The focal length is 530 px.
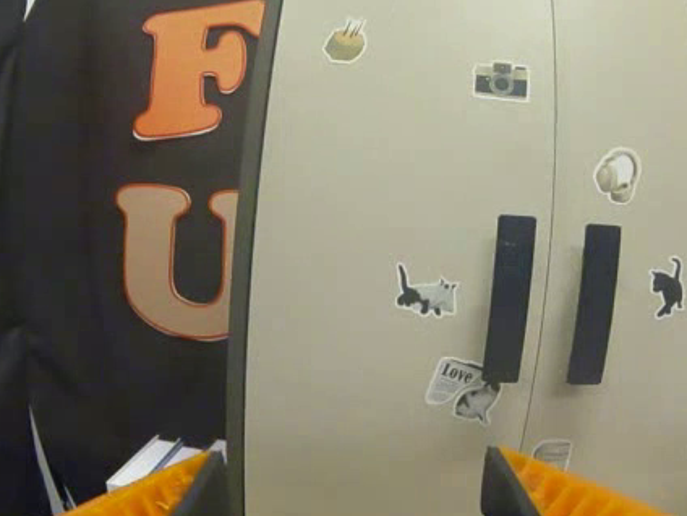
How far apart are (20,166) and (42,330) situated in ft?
1.242

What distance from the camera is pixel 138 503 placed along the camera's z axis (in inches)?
4.39

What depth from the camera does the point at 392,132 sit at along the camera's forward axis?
1.387 feet

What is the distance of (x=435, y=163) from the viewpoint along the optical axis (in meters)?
0.417

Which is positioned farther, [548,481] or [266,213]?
[266,213]

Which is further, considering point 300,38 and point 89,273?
point 89,273

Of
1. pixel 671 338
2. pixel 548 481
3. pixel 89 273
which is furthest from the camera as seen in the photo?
pixel 89 273

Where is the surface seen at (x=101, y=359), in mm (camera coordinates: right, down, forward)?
(-495, 242, 965)

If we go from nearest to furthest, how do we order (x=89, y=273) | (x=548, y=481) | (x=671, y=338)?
(x=548, y=481)
(x=671, y=338)
(x=89, y=273)

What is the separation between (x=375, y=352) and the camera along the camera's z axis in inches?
16.76

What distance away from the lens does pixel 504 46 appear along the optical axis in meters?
0.408

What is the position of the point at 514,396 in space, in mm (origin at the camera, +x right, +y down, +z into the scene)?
(143, 135, 409)

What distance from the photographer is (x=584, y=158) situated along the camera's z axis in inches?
15.72

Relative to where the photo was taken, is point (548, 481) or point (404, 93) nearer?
point (548, 481)

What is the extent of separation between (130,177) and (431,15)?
0.723 meters

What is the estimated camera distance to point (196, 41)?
0.937 metres

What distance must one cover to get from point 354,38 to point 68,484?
44.45 inches

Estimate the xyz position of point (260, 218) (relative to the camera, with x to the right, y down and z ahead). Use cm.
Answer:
(-7.2, -3.8, 44.0)

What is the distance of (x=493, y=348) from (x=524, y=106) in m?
0.230

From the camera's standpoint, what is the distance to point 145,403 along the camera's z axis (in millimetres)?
965

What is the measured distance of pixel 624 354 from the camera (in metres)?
0.395

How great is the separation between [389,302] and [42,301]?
2.673 ft

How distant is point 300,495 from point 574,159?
16.61 inches
